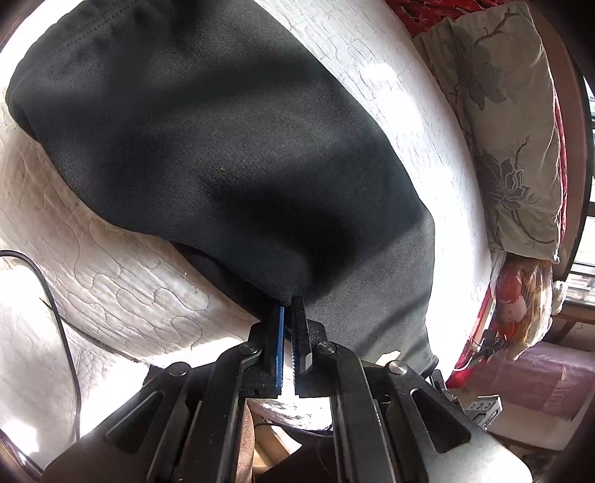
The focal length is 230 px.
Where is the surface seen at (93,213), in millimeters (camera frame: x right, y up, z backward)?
(-101, 15, -87)

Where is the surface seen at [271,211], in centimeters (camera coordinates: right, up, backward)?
(-0.7, 1.5, -10.5)

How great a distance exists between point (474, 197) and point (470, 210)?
5.6 cm

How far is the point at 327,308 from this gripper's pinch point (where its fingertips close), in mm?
28

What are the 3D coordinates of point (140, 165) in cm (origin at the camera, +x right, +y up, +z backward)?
(-5.9, 3.1, -7.5)

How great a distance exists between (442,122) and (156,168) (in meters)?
0.362

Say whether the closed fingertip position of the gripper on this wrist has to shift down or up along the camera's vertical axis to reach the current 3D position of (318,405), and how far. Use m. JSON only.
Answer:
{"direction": "down", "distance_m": 0.146}

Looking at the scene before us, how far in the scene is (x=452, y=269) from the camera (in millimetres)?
288

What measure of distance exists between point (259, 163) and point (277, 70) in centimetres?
5.1

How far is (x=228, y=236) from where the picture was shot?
10.2cm

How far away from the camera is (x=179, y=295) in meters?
0.118

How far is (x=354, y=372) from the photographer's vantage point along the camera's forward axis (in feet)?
0.202

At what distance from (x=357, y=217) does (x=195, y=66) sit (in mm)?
114

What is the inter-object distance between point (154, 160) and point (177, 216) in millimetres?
26

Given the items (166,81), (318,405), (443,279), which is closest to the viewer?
(166,81)

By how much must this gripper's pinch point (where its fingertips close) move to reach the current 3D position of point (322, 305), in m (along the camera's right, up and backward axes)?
(0.022, -0.004, -0.004)

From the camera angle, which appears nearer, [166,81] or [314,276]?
[166,81]

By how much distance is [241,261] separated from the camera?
4.23 inches

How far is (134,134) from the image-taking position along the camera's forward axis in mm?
70

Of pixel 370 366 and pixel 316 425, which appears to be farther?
pixel 316 425

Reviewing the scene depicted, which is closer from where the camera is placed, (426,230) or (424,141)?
(426,230)

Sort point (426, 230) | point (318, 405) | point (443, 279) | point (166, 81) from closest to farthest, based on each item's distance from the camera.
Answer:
point (166, 81) < point (426, 230) < point (318, 405) < point (443, 279)

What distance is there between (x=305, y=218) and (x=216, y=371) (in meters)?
0.080

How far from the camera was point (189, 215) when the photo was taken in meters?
0.090

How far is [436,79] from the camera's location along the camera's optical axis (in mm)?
260

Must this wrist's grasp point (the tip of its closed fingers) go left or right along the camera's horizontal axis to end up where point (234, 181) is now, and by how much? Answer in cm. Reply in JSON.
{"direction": "left", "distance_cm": 2.2}

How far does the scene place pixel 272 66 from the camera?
0.284ft
